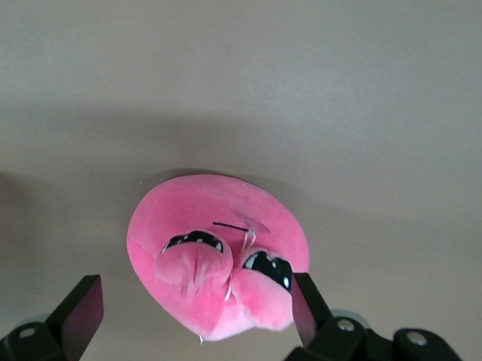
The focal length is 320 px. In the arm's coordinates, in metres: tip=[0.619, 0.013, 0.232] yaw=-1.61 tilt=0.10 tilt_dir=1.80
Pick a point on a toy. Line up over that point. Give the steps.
Toy: pixel (218, 248)
Going straight down, the gripper lands at: (219, 207)
Error right in the picture ≈ 0.003 m
Error up in the picture ≈ -0.018 m
Picture right, in the arm's axes = (cos(yaw), sin(yaw)) = (cos(-1.61), sin(-1.61)) = (-0.039, -0.999)
Picture up, in the arm's axes = (-sin(yaw), cos(yaw)) = (0.999, -0.039)
Move = error right × picture right + error up × picture up = 0.003 × (-0.039, -0.999) + (-0.018) × (0.999, -0.039) = (-0.018, -0.002) m
Goal = tip + move = (0.619, 0.013) + (-0.018, -0.002) = (0.601, 0.011) m
Distance to move = √((-0.018)² + (-0.002)²) = 0.018 m
Lined up to begin with (within 0.02 m)? 0.018 < 0.02, so yes
